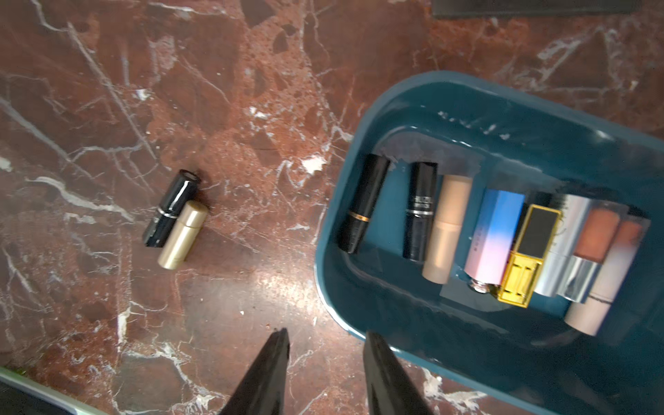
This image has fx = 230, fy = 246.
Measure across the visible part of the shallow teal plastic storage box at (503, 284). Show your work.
Physical size ≈ 16.6 cm
Edges: (470, 386), (564, 106)
Apparent size = √((564 - 470)² + (386 - 106)²) = 295 px
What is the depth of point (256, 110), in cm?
21.0
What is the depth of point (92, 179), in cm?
23.7
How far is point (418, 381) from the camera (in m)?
0.229
